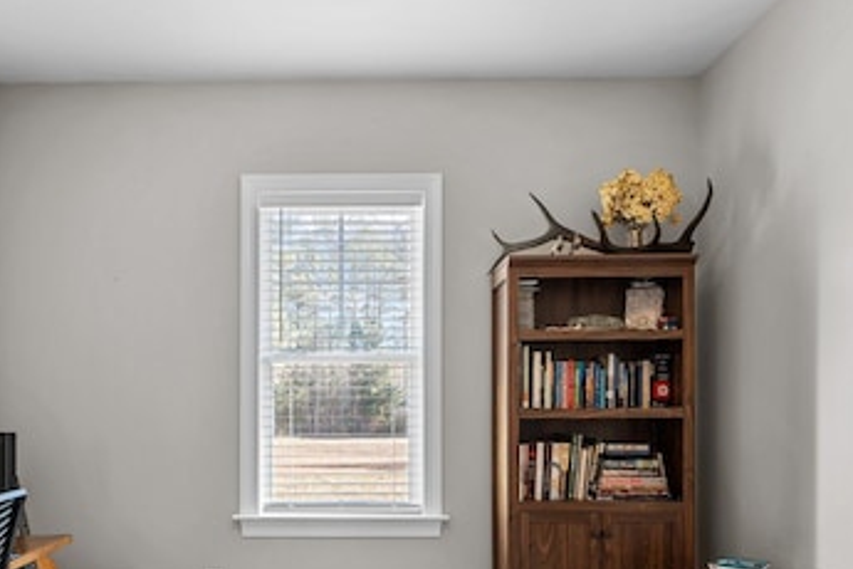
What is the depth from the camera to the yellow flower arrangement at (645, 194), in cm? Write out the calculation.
Edge pixels: (599, 197), (682, 197)
Physical span across the line of sight ≈ 34.1 cm
Span in pixels = 682 - 599 = 83 px
Focal length ≈ 770 px
Depth = focal length · physical span / span in pixels = 770 · 34.1 / 83 = 316.3 cm
